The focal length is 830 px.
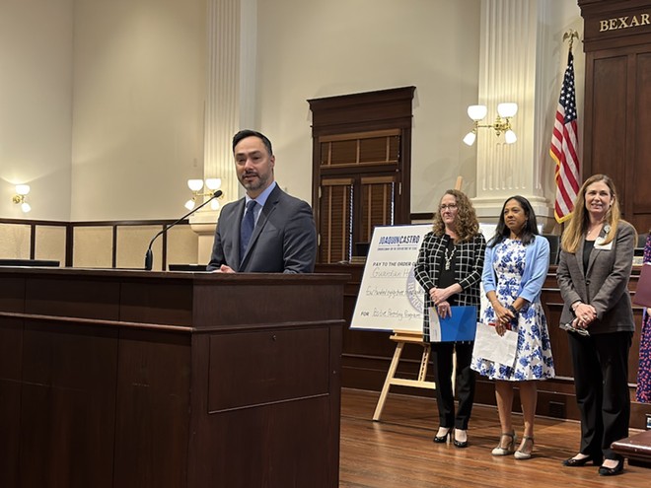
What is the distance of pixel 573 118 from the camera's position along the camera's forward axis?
24.8ft

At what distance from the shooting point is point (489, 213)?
7.91 metres

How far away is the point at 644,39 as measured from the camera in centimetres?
721

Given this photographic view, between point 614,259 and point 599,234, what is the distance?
0.17m

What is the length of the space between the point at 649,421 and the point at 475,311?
1.28 m

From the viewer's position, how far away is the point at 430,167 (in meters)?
8.80

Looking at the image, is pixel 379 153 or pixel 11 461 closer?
pixel 11 461

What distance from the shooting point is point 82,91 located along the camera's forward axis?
481 inches

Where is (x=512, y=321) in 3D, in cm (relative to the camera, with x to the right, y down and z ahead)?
(111, 46, 496)

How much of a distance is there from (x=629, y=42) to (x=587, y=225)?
323 cm

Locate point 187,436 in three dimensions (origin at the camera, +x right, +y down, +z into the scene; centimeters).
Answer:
(-42, 59, 256)

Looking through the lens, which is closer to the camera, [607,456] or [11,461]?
[11,461]

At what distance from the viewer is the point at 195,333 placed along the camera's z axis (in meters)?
2.59

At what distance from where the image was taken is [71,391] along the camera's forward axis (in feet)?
9.66

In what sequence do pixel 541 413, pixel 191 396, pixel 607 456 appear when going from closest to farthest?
pixel 191 396
pixel 607 456
pixel 541 413

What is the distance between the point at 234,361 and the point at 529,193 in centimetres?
557

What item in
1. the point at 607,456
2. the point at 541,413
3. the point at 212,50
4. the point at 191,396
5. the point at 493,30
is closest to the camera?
the point at 191,396

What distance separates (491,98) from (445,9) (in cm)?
129

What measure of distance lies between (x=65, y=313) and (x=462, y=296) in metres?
3.00

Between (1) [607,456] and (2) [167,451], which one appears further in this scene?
(1) [607,456]

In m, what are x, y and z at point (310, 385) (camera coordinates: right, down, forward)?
(-0.06, 0.51, 3.00)

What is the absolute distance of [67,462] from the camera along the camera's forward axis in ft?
9.62

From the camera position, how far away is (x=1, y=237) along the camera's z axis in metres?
11.5
